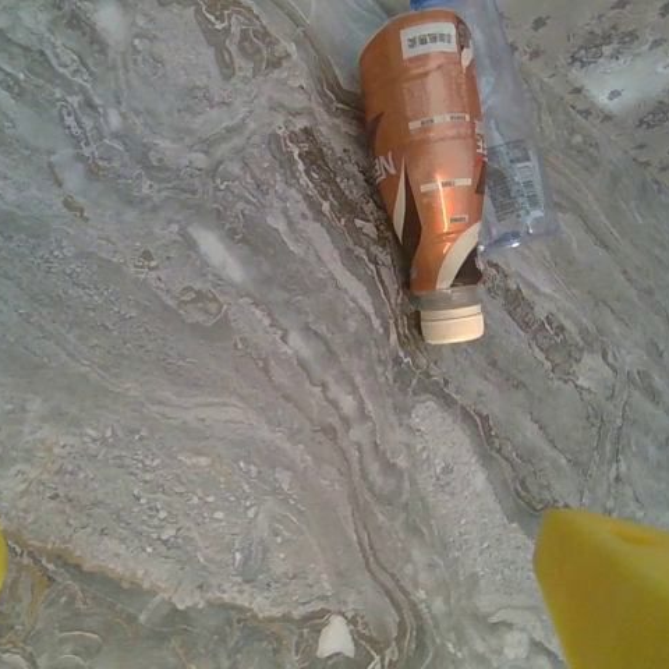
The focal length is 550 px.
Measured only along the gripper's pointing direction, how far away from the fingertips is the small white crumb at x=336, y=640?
Roughly 9.1 centimetres.
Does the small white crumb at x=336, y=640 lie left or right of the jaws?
The small white crumb at x=336, y=640? right.
